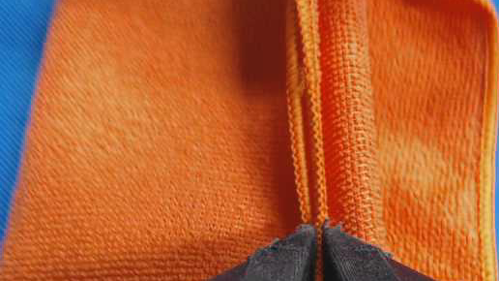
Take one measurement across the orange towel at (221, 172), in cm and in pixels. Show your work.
Actual size ≈ 14.0 cm
Edges: (21, 172), (493, 172)
Size in pixels = 493 - 21 = 472 px
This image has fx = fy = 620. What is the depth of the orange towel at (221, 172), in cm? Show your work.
Depth = focal length × actual size / size in pixels = 620 × 14.0 / 472 = 18.4 cm
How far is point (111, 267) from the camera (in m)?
0.168
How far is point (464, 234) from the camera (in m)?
0.181
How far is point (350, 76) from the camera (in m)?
0.176
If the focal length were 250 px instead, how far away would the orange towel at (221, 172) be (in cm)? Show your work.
Depth = focal length × actual size / size in pixels = 250 × 14.0 / 472 = 7.4 cm
